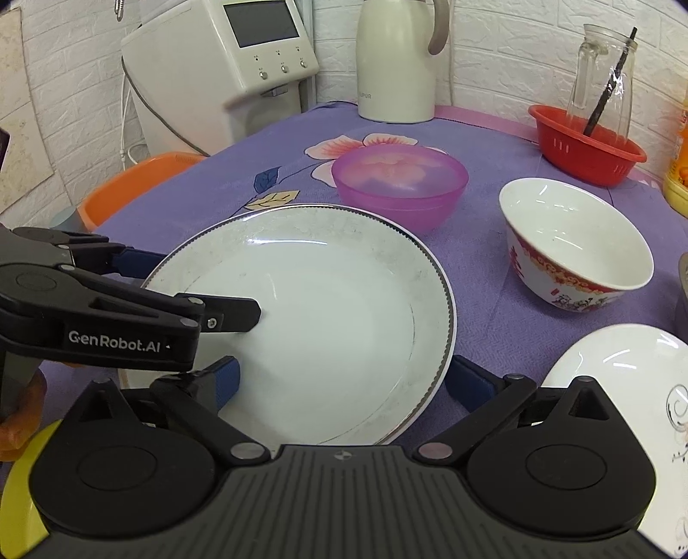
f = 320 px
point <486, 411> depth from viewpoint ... 2.7 in.
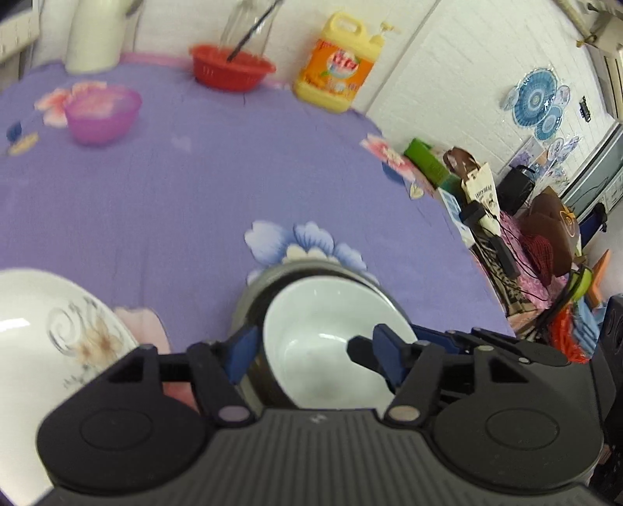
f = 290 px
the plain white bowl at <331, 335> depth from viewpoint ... 7.7 in.
